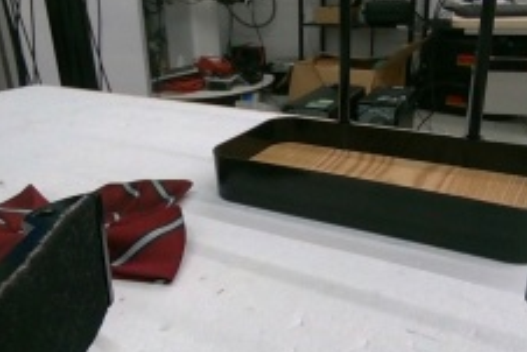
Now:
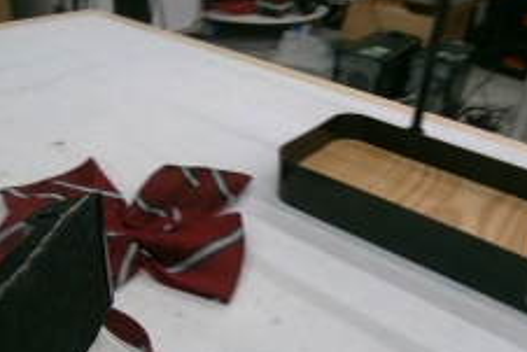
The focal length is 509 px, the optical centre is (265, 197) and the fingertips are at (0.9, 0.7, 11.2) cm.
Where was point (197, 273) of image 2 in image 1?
[137, 262]
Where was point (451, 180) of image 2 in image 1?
[385, 161]
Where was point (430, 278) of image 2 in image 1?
[372, 239]
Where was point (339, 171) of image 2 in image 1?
[277, 162]
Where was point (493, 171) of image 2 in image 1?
[424, 146]
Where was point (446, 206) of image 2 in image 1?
[383, 177]
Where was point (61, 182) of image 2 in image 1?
[0, 208]
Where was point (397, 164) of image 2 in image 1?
[333, 155]
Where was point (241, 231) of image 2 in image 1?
[180, 222]
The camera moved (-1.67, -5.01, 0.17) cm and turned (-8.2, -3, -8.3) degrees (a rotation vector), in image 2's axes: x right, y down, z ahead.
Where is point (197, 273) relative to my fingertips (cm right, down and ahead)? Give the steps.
Same point in image 1: (137, 262)
Lens distortion: small
With the camera's turn undone = (137, 262) rotated by (8.2, 3, 8.3) degrees = (163, 172)
Parallax in y = 172 - 273 = -101 px
Pixels from centre = 172 - 197 = -25 px
Depth = (focal length * move down - pixels from centre * move ahead) / parallax = (509 * (-5.01) - (-25) * 0.17) / (-101) = (-2550.09 - (-4.25)) / (-101) = -2545.84 / (-101) = 25.2 cm
Right of the camera = (x - centre x) * depth / focal length = (197 - 265) * 25.2 / 509 = -3.4 cm
Down from the camera = (y - centre y) * depth / focal length = (273 - 197) * 25.2 / 509 = 3.8 cm
Offset = (right, down, depth) - fingertips = (-3.4, 3.8, 25.2) - (0.9, 0.7, 11.2) = (-4.3, 3.1, 14.0) cm
Between the fingers? no
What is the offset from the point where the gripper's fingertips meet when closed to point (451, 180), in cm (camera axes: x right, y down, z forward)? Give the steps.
Same point in image 1: (385, 161)
Lens distortion: small
With the camera's turn undone = (385, 161) rotated by (8.2, 3, 8.3) degrees = (425, 106)
Parallax in y = 106 - 180 = -74 px
Pixels from centre = 106 - 197 = -91 px
Depth = (focal length * move down - pixels from centre * move ahead) / parallax = (509 * (-5.01) - (-91) * 0.17) / (-74) = (-2550.09 - (-15.47)) / (-74) = -2534.62 / (-74) = 34.3 cm
Right of the camera = (x - centre x) * depth / focal length = (451 - 265) * 34.3 / 509 = 12.5 cm
Down from the camera = (y - centre y) * depth / focal length = (180 - 197) * 34.3 / 509 = -1.1 cm
Offset = (right, down, depth) - fingertips = (12.5, -1.1, 34.3) - (0.9, 0.7, 11.2) = (11.6, -1.8, 23.1) cm
Between the fingers? no
